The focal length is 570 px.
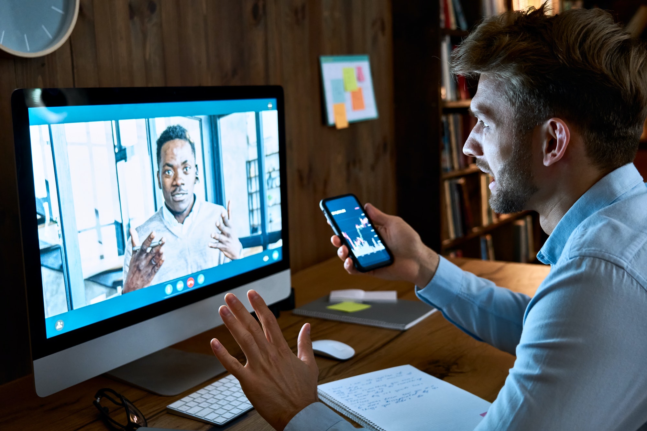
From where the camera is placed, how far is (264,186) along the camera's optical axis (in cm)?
122

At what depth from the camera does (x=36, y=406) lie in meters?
0.97

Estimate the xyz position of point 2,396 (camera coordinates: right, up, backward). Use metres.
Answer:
(-0.57, -0.32, -1.00)

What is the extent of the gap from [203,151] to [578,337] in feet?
2.33

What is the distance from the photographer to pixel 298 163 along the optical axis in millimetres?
1869

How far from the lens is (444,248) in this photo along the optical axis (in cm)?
253

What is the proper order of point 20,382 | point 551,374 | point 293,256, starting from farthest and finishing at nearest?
point 293,256, point 20,382, point 551,374

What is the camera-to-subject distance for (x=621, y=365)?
66 cm

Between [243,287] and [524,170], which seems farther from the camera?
[243,287]

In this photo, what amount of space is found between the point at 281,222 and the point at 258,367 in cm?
52

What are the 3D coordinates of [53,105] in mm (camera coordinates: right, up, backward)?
(-393, 159, -827)

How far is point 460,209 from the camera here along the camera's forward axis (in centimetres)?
266

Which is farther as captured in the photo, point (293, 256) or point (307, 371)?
point (293, 256)

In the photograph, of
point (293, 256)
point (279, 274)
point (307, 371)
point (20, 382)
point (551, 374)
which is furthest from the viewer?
point (293, 256)

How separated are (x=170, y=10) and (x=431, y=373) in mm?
1035

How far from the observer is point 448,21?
2414mm

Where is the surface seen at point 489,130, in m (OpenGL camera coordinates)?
(0.28, 0.15, -0.97)

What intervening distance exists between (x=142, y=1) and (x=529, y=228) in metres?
2.58

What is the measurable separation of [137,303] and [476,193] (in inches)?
85.5

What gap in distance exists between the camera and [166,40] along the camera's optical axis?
4.55 feet

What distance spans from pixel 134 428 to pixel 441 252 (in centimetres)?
177

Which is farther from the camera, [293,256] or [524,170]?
[293,256]

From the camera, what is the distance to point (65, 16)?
43.2 inches
